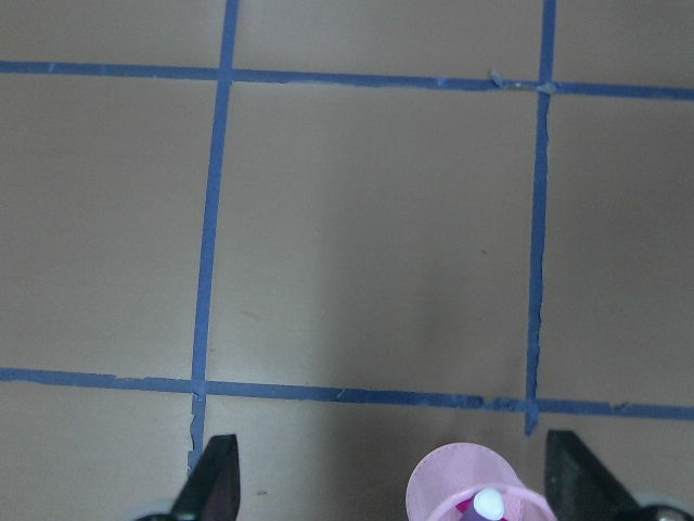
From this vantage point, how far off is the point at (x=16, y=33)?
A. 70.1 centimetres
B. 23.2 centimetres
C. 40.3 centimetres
C
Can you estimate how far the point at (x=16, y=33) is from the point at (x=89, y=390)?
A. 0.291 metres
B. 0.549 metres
A
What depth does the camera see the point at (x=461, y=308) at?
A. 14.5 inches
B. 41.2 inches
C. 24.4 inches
A
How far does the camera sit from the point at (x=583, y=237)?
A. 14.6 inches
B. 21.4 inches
A
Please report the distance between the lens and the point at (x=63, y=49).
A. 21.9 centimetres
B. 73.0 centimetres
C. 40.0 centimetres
C
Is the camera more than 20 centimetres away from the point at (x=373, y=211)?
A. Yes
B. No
A
